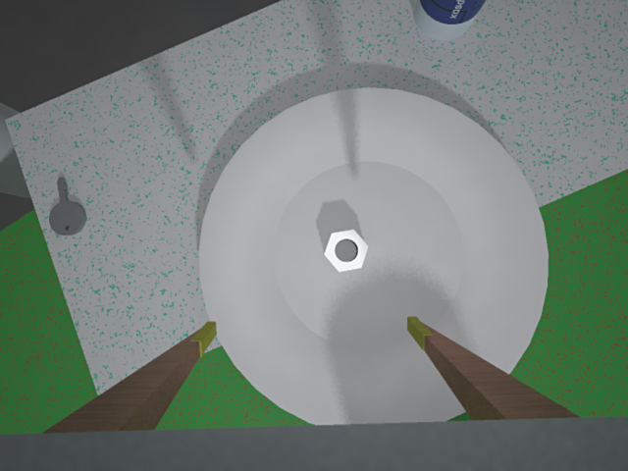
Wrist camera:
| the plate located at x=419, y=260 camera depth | 20.8 cm. |
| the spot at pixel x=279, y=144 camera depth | 21.1 cm. |
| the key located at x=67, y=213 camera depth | 22.1 cm. |
